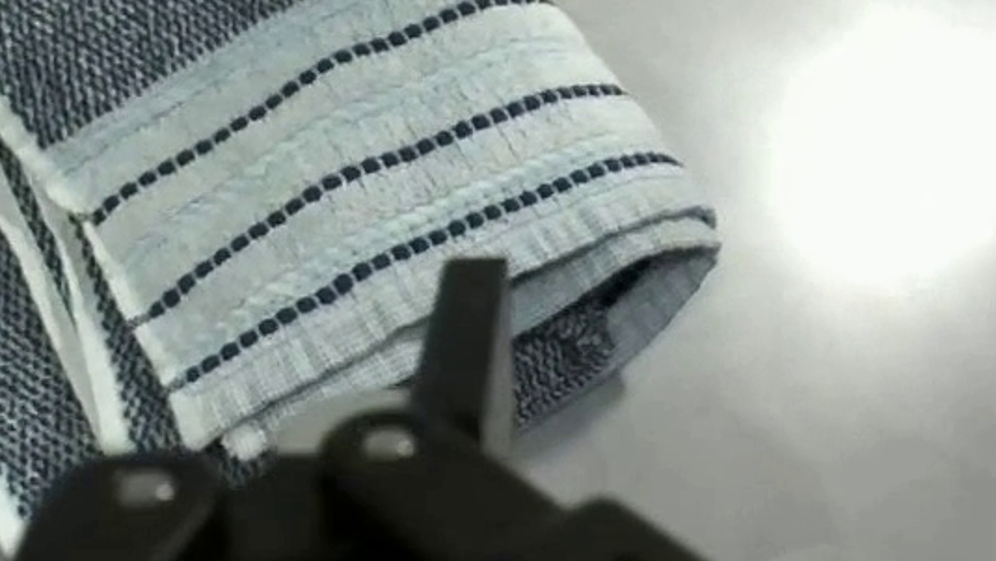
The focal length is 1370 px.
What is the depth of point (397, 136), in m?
0.383
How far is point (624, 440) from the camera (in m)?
0.422
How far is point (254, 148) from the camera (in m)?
0.383
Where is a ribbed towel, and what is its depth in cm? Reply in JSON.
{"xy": [283, 97], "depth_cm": 39.0}
